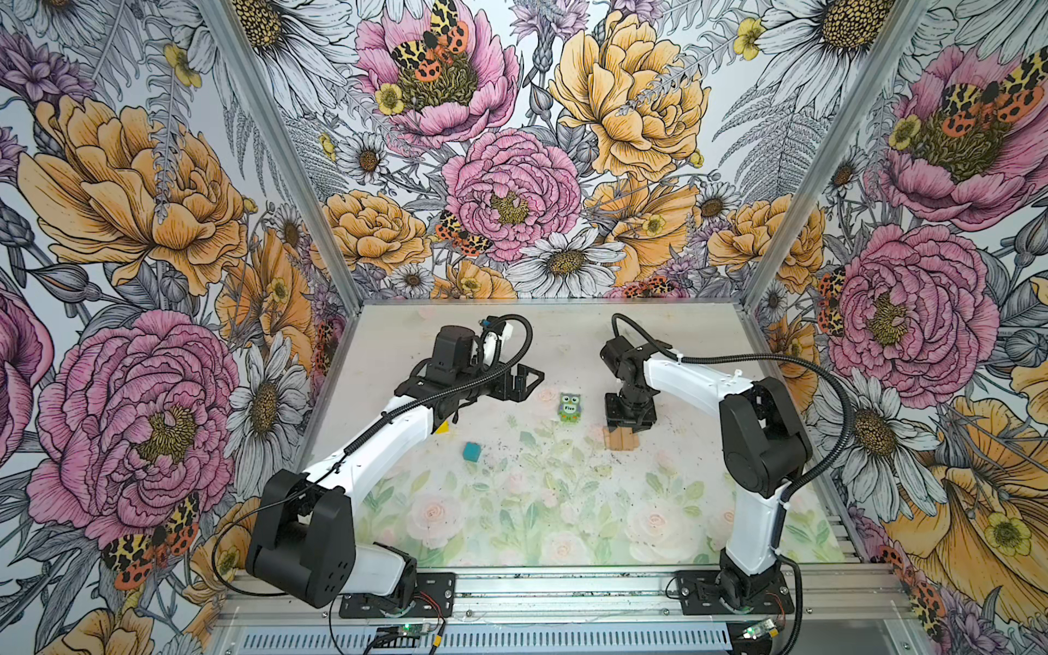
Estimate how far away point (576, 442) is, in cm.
95.7
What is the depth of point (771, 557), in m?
0.630
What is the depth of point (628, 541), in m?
0.819
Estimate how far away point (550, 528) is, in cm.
83.5
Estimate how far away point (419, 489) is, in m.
0.884
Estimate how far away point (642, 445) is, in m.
0.946
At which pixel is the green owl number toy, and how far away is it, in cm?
(569, 406), 99.6 cm
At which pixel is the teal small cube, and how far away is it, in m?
(471, 450), 0.941 m
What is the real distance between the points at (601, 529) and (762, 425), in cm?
41.2
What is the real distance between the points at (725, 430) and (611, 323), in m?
0.372
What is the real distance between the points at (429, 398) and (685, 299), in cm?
97.1
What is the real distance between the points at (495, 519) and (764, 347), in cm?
88.7
